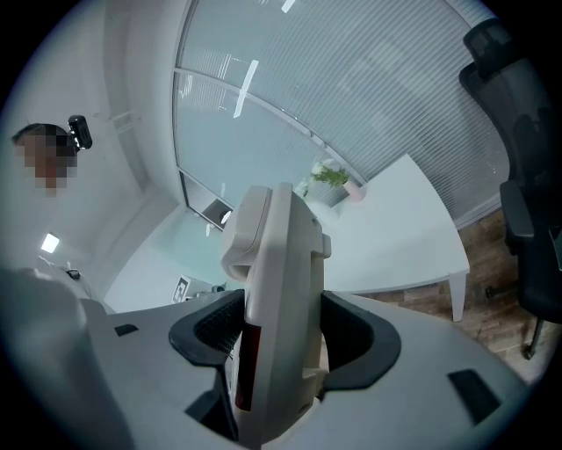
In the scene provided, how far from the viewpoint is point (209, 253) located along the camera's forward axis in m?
1.864

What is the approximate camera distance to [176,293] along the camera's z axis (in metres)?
0.203

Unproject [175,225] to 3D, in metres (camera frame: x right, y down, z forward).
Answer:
(-1.687, 0.029, 1.785)

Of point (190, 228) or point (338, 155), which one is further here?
point (190, 228)

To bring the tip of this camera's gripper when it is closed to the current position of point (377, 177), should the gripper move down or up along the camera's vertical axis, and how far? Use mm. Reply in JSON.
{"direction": "up", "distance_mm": 274}

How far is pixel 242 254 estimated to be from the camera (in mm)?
94

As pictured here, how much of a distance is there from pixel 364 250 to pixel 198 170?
4.892ft

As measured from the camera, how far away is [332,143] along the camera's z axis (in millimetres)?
602

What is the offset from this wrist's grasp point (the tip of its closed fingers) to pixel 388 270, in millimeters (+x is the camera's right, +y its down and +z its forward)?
(286, 68, 172)

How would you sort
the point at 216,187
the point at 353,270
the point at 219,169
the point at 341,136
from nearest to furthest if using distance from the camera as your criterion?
the point at 353,270 < the point at 341,136 < the point at 219,169 < the point at 216,187

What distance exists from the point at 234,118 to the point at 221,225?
176.7 cm

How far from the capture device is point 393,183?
415 millimetres

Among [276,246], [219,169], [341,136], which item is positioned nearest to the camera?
[276,246]

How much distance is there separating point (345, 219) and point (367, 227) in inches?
7.04

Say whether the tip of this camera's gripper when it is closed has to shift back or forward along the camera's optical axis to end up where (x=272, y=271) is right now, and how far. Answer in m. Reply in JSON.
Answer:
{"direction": "back", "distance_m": 0.030}

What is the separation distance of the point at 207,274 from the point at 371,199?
2088 mm

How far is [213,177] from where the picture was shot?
3.763 feet

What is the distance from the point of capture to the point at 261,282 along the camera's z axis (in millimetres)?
74

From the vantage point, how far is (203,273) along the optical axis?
170.3 centimetres

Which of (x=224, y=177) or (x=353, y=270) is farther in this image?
(x=224, y=177)

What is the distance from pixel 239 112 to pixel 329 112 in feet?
1.680

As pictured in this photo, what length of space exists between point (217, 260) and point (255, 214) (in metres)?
2.098

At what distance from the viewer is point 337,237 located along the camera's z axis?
59.0cm

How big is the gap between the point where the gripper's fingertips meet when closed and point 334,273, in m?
0.445

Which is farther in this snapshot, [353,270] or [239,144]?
[239,144]

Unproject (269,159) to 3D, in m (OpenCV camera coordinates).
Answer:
(-0.077, -0.415, 0.807)

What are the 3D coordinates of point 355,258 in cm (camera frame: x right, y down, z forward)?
(25.8, 12.3, 41.9)
